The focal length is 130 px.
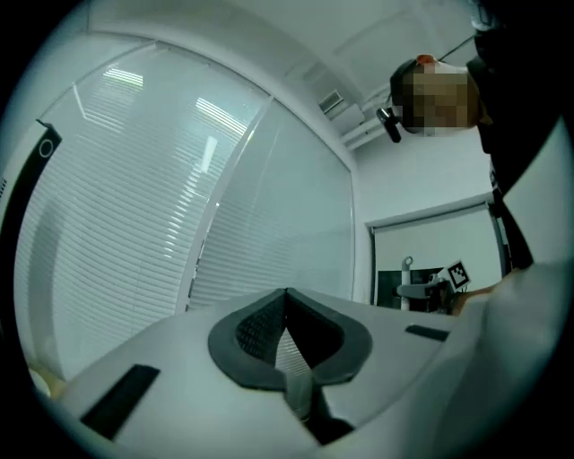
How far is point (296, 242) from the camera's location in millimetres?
732

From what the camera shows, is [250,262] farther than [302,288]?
No

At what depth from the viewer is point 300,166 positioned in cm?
88.5

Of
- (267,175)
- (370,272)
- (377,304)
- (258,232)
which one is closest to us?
(258,232)

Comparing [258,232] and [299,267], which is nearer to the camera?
[258,232]

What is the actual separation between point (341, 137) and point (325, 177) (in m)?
0.962

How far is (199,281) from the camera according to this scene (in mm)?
413

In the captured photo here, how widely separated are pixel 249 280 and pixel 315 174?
0.850m

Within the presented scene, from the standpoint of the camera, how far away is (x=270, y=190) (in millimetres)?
684

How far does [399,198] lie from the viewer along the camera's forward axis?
44.89 inches

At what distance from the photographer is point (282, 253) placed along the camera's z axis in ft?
2.184

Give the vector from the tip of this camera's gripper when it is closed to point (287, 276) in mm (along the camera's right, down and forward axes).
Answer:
(4, 199, 547)

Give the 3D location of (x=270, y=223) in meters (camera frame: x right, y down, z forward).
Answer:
(-0.071, -0.014, 0.651)

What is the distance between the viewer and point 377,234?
1.363 metres

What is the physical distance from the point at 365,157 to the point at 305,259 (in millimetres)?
1804

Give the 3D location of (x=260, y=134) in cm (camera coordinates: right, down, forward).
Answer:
(-14.6, -55.3, 70.8)

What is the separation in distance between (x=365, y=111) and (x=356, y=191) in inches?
44.15

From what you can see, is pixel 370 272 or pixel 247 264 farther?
pixel 370 272

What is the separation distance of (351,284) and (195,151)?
1.366m

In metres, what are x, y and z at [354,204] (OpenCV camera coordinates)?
(0.727, -0.228, 1.311)

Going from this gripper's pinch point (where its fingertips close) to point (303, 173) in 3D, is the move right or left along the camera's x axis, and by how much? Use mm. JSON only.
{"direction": "right", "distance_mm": 119}

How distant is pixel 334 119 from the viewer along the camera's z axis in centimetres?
144.4

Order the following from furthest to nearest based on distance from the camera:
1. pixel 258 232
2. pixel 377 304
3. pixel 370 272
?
1. pixel 370 272
2. pixel 377 304
3. pixel 258 232

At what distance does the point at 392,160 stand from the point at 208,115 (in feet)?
6.180

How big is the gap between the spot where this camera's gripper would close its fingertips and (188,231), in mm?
470

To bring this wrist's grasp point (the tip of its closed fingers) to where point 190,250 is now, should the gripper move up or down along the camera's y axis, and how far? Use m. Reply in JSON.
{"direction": "down", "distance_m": 0.030}

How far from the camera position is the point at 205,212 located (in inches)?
18.50
